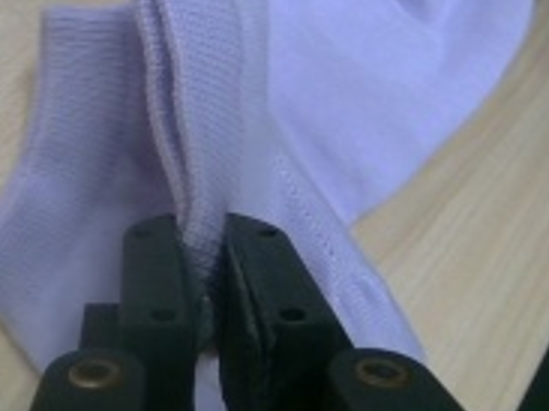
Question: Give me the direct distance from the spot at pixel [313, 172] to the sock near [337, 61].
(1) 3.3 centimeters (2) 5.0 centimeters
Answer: 1

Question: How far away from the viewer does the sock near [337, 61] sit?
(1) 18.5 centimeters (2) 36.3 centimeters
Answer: 1

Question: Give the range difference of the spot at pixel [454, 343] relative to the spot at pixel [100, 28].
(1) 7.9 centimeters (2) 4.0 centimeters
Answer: 1

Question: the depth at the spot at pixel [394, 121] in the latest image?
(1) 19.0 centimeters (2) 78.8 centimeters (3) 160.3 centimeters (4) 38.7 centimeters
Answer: 1

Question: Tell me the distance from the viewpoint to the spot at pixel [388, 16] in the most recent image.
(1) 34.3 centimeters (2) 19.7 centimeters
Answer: 2

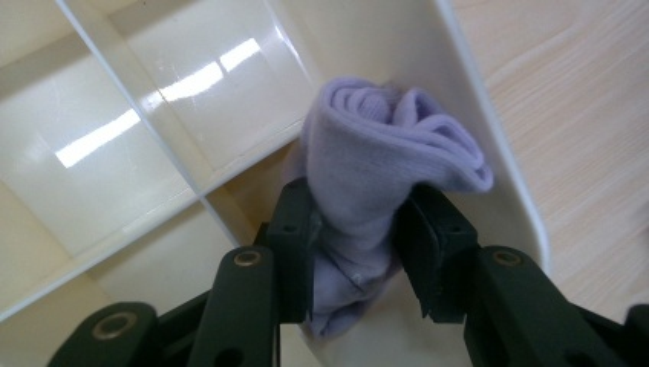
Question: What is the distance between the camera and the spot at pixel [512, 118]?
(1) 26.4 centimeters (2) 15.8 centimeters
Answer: 2

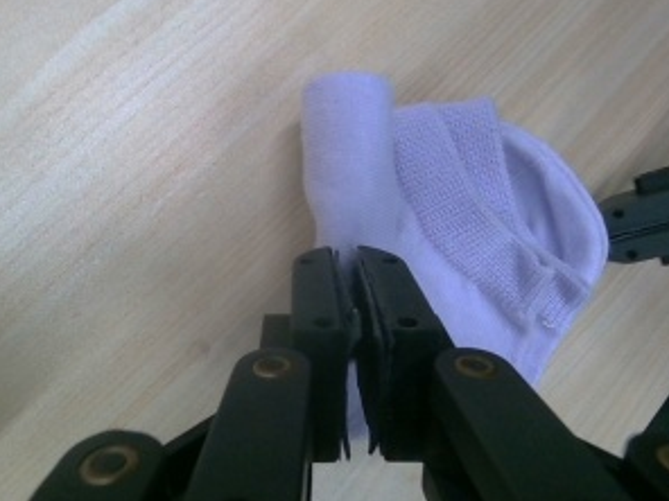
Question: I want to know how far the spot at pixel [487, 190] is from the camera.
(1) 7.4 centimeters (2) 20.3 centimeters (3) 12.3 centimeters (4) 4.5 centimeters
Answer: 3

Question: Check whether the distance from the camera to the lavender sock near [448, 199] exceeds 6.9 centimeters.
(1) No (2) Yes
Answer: 2

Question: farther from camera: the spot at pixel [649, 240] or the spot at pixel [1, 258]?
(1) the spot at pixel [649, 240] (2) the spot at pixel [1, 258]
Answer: 1

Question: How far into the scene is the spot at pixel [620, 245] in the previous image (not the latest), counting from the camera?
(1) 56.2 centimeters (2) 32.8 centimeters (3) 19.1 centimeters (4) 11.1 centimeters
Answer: 3

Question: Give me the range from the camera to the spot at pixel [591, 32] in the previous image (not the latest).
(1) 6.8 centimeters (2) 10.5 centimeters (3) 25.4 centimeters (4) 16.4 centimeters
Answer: 4

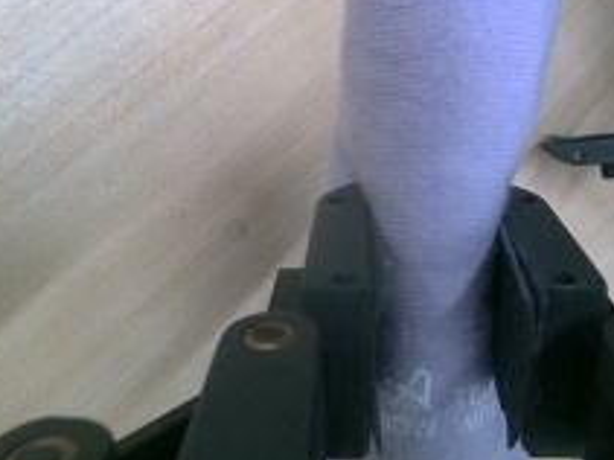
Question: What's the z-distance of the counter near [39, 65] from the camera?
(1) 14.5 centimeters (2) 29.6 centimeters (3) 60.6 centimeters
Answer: 1

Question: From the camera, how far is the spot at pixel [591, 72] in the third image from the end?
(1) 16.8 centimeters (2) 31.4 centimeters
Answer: 1

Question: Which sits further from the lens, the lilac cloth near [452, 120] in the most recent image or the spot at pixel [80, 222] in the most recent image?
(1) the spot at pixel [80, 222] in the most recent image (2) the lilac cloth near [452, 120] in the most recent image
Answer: 1

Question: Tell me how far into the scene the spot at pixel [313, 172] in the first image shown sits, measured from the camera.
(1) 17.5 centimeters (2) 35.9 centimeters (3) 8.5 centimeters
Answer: 1

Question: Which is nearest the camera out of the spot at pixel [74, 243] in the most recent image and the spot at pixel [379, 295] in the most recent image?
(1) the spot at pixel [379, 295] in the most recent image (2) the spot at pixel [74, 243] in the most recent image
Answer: 1

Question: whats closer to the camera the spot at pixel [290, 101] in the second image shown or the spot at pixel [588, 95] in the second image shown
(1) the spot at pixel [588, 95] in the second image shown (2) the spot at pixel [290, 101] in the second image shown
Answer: 2

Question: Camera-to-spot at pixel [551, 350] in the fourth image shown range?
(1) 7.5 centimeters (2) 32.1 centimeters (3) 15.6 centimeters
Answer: 1

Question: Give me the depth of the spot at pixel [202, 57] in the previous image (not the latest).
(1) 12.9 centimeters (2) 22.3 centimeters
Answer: 1

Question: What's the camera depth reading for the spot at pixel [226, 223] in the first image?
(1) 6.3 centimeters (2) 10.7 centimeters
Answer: 2

